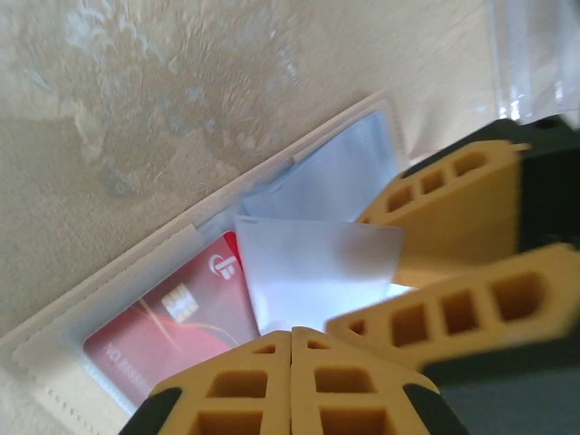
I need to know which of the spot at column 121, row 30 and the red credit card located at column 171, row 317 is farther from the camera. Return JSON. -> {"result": "red credit card located at column 171, row 317"}
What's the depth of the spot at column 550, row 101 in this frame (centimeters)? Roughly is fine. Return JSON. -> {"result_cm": 27}
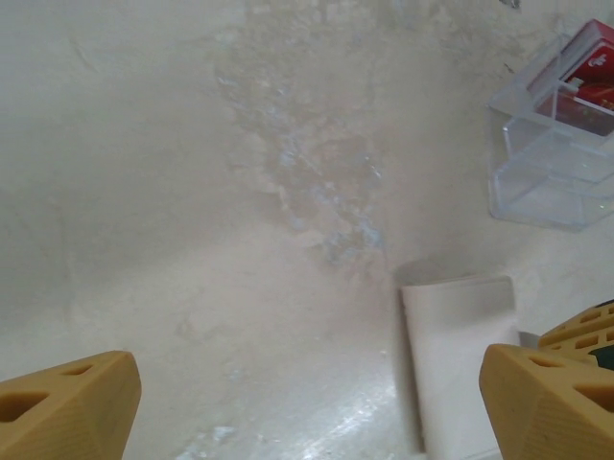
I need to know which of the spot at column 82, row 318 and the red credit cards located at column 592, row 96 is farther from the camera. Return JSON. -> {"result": "red credit cards located at column 592, row 96"}
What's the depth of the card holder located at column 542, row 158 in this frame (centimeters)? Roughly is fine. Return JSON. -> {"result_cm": 32}
